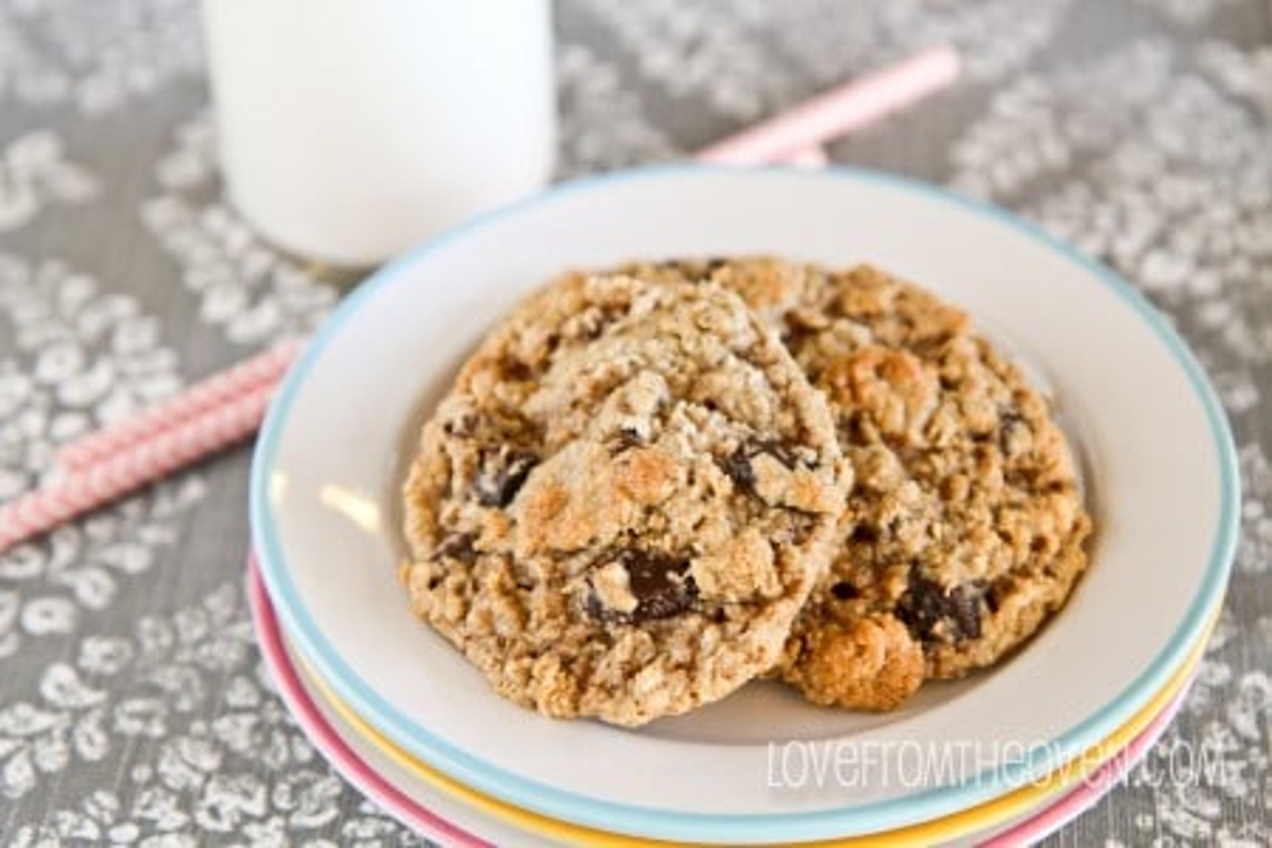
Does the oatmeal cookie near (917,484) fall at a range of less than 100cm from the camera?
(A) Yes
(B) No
A
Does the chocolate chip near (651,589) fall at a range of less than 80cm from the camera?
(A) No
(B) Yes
B
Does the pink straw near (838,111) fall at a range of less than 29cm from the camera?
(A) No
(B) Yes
A
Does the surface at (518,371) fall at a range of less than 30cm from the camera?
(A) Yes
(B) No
B
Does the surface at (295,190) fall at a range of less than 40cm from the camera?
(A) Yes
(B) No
B
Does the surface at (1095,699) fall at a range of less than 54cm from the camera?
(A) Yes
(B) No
A
